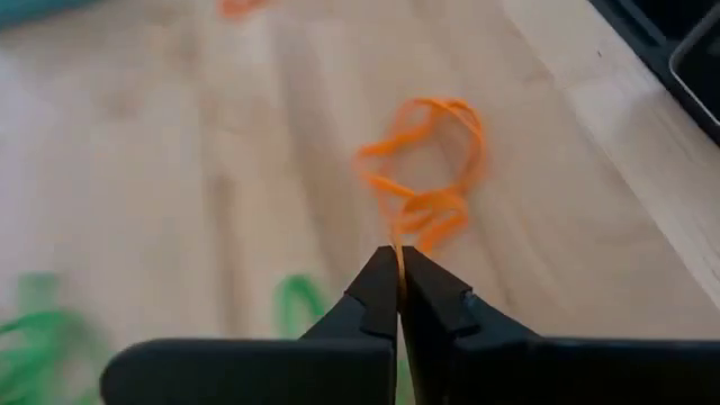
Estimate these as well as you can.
### Estimate the distance from the camera to the spot at (284, 359). No need to be exact.
~3 centimeters.

### Say the depth of the spot at (262, 271). No need to be exact.
~16 centimeters.

### What's the depth of the spot at (104, 356) in this frame? No need to be exact.
~16 centimeters.

### What's the spatial distance between the spot at (104, 356) and the spot at (262, 271)? No need to be exact.
~8 centimeters.

### I'm trying to figure out if the spot at (659, 257) or the spot at (83, 221) is closer to the camera. Which?
The spot at (659, 257).

### How far back from the lens is the spot at (505, 201)? No need to be exact.
~16 centimeters.

### Find the distance between the spot at (225, 311) and the camera. No need to be exact.
~16 centimeters.

### what is distance between the spot at (83, 221) and the spot at (225, 311)
No need to be exact.
~10 centimeters.

